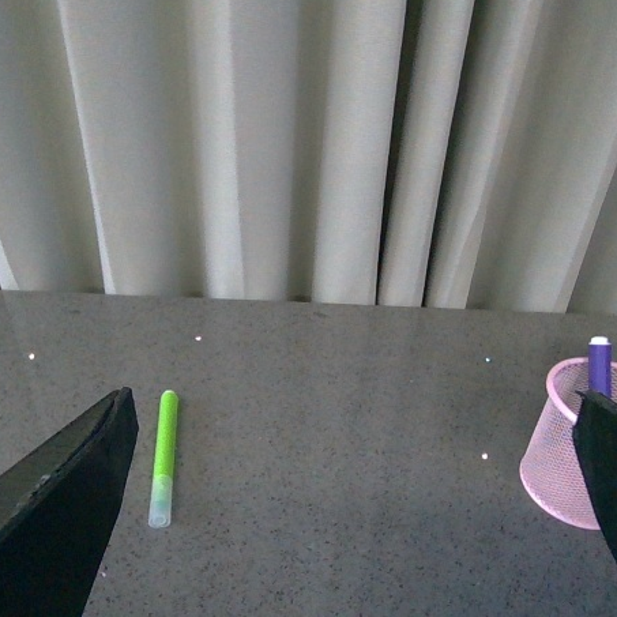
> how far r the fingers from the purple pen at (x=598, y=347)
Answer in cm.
Roughly 36.8 cm.
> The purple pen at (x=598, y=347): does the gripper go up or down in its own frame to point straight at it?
Down.
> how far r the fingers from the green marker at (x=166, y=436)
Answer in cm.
Roughly 38.1 cm.
